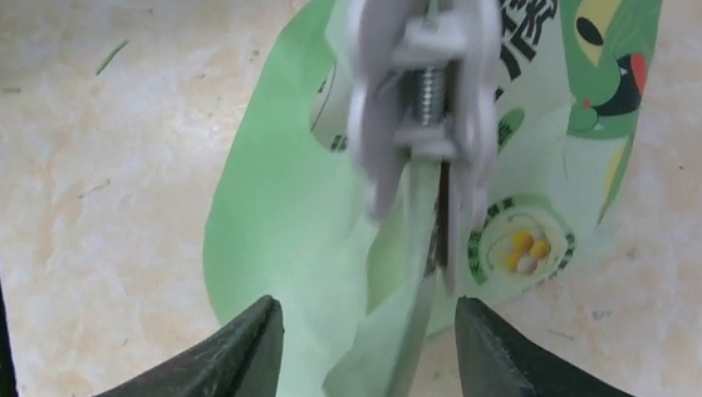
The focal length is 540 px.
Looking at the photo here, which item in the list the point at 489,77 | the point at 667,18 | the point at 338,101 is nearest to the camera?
the point at 489,77

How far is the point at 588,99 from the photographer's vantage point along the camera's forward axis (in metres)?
0.191

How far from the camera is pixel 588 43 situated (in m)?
0.190

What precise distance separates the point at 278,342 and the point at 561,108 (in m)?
0.118

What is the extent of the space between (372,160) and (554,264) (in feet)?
0.364

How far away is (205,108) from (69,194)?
89mm

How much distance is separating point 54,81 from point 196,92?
84mm

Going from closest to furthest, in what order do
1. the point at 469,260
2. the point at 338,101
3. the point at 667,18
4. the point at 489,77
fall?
the point at 489,77
the point at 338,101
the point at 469,260
the point at 667,18

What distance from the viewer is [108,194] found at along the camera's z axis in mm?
312

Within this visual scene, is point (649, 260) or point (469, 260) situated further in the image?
point (649, 260)

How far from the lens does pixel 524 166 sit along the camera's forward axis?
17.9 cm

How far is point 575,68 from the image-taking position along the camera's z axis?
189mm

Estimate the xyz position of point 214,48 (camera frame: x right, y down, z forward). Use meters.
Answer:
(-0.079, -0.086, 0.327)

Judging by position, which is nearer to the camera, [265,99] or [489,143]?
[489,143]

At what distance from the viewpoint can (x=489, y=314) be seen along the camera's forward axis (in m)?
0.124

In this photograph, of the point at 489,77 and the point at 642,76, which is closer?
the point at 489,77

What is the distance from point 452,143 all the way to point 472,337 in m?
0.047

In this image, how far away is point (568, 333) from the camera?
0.905 ft

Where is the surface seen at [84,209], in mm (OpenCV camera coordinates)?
(-147, 6, 312)

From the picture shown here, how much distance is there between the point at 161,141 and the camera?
31.7 centimetres

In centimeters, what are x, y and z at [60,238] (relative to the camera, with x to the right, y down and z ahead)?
(-16.0, 2.2, 30.9)

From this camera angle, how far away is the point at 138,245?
11.99 inches

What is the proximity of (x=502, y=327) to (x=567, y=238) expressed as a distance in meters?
0.077
